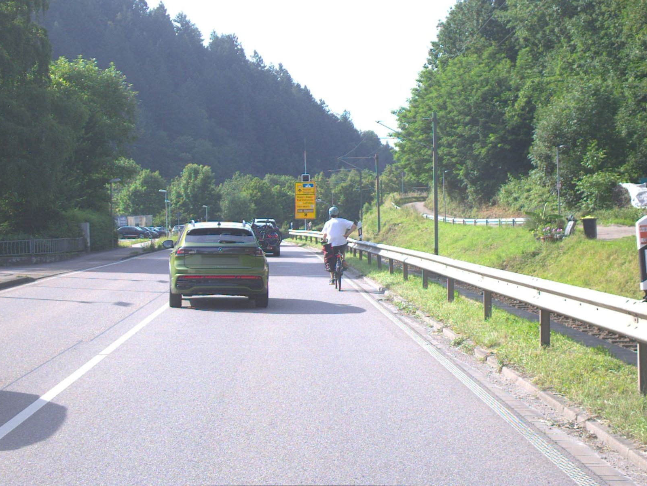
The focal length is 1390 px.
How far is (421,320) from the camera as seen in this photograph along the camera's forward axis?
69.1ft

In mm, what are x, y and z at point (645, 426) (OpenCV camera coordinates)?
(2165, 1226, 9360)

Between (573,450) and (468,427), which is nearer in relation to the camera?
(573,450)

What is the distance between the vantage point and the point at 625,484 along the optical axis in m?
8.18

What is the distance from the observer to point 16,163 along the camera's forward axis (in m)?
49.9

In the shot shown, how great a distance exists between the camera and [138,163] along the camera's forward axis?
72.0 metres

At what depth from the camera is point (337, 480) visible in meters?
8.16

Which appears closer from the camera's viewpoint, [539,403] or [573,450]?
[573,450]

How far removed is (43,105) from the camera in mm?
51065

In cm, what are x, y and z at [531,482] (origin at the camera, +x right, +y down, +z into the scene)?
(123, 140, 822)

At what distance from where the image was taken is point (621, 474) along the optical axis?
8.54 metres

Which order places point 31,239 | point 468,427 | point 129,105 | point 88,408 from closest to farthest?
point 468,427 < point 88,408 < point 31,239 < point 129,105

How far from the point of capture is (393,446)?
9.41 metres

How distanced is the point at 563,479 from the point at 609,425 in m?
1.78

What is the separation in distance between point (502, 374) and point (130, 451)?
18.8ft

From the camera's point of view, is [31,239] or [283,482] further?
[31,239]

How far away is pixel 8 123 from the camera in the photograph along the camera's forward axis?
49606 mm

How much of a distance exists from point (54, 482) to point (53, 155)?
1709 inches

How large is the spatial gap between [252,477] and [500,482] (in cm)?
146

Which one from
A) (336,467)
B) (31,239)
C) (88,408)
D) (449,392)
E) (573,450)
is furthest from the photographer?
(31,239)

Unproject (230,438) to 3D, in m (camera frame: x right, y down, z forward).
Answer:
(-0.65, 1.37, 9.75)

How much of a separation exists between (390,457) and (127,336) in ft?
31.5

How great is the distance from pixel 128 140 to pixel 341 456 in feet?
211
